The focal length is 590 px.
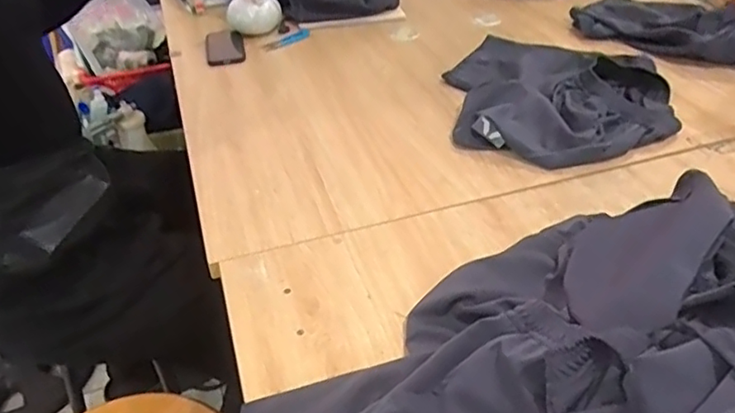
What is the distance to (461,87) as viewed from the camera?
3.542 ft

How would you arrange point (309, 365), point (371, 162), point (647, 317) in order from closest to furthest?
point (647, 317) → point (309, 365) → point (371, 162)

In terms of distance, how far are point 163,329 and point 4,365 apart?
79.6 centimetres

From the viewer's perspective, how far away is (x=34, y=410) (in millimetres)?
1433

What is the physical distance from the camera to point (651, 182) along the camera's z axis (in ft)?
2.786

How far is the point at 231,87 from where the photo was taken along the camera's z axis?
1.124 meters

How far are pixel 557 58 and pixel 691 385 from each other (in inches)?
31.99

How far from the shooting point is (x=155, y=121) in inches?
56.95

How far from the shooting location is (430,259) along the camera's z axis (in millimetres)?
722

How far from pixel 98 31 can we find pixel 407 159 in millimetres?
1201

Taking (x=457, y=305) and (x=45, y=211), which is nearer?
(x=457, y=305)

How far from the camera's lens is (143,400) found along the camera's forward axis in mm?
768

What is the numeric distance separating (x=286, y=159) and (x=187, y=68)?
385mm

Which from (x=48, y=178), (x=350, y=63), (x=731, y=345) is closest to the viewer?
(x=731, y=345)

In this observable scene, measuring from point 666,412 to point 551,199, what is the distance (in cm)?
41.6

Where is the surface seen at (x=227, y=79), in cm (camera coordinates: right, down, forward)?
(-27.2, -24.6, 115.1)

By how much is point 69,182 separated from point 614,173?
0.746m

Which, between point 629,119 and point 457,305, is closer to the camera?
point 457,305

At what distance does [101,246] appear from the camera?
30.83 inches

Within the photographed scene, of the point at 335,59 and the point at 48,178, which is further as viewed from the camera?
the point at 335,59

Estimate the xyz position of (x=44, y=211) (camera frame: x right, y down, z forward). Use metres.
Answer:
(-0.405, 0.006, 0.743)

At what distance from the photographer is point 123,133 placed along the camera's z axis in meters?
1.381

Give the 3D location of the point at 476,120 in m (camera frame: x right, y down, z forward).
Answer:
(0.165, -0.131, 0.905)
